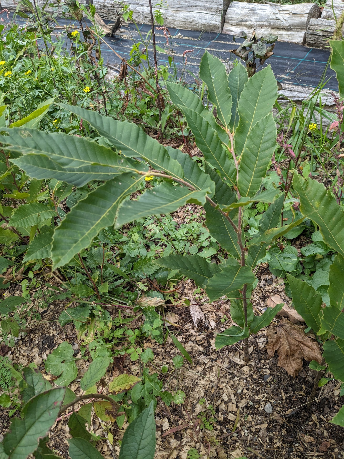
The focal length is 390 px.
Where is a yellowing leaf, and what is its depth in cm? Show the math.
Pixel: (123, 383)
Endpoints: (108, 388), (139, 377)
Size in the image = √((139 - 108)² + (388 - 377)²) = 33 px
Actual size ≈ 5.8 cm
Distance from the camera = focal length · actual size / size in the image = 390 · 5.8 / 33 = 68.5 cm
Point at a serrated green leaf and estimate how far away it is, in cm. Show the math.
Pixel: (131, 141)
Endpoints: (61, 104), (183, 173)
Size in the image = √((183 - 61)² + (173 - 104)²) = 140 px
Actual size ≈ 17.5 cm
Distance from the camera = focal length · actual size / size in the image = 390 · 17.5 / 140 = 48.8 cm
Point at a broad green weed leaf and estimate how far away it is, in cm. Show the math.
Pixel: (62, 364)
Endpoints: (61, 343), (63, 385)
Size in the image = √((63 - 61)² + (385 - 343)²) = 42 px
Actual size ≈ 8.3 cm
Distance from the camera = focal length · actual size / size in the image = 390 · 8.3 / 42 = 77.1 cm
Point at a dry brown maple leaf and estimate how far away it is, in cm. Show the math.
Pixel: (292, 346)
Endpoints: (268, 328), (320, 364)
Size in the image = √((320 - 268)² + (364 - 328)²) = 63 px
Actual size ≈ 12.1 cm
Distance from the camera = focal length · actual size / size in the image = 390 · 12.1 / 63 = 74.9 cm
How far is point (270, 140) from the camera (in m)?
0.511
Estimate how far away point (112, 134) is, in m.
0.491
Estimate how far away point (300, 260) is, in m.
0.913
